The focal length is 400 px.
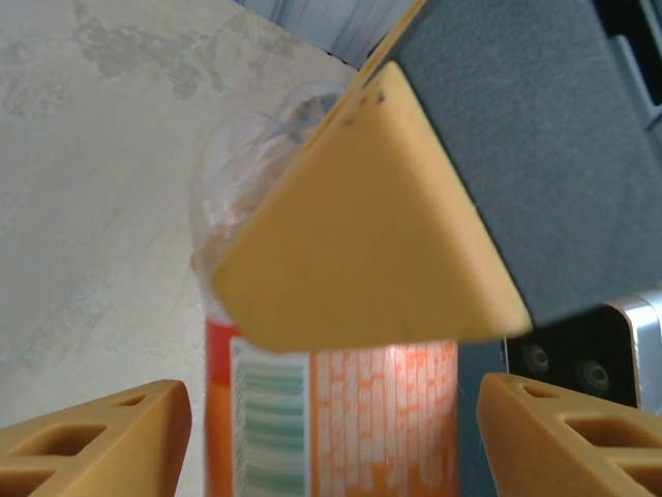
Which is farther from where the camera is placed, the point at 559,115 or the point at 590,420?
the point at 590,420

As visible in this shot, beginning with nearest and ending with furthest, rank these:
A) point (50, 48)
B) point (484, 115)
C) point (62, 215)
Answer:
point (484, 115) → point (62, 215) → point (50, 48)

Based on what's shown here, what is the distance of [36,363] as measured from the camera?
33.2cm

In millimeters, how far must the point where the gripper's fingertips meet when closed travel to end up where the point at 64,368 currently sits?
338

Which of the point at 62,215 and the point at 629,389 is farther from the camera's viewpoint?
the point at 62,215

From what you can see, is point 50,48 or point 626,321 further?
point 50,48

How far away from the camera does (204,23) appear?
0.56 m

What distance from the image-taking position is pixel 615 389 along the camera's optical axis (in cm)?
10.5

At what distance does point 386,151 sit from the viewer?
0.148ft

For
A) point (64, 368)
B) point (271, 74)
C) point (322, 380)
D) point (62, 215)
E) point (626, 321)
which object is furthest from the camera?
point (271, 74)

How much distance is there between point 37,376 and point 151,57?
0.39 meters

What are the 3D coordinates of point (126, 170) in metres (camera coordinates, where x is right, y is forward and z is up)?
(-0.215, 0.430, 0.081)

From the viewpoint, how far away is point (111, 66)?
471mm

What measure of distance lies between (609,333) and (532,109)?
8.5 cm

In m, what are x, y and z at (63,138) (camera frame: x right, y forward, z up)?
(-0.273, 0.414, 0.111)

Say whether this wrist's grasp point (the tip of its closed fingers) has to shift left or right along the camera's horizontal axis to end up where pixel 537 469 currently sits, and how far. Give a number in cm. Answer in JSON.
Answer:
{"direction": "right", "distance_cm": 3.5}

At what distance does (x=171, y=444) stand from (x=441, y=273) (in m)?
0.07

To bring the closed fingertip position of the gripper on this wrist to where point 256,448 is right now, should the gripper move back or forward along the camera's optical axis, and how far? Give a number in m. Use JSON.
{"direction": "back", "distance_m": 0.021}

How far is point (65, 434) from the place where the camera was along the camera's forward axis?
7.2 cm

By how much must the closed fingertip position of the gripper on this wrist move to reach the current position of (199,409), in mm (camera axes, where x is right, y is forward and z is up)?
(-119, 278, -117)

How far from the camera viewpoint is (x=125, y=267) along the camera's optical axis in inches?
15.39

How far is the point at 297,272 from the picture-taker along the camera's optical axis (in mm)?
55

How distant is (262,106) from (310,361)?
0.53 m

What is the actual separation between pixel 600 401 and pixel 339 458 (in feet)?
0.16

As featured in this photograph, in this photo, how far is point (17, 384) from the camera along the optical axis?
32.1cm

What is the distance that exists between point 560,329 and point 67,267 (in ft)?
1.30

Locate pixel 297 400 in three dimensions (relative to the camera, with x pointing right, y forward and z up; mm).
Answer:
(-5, 70, -27)
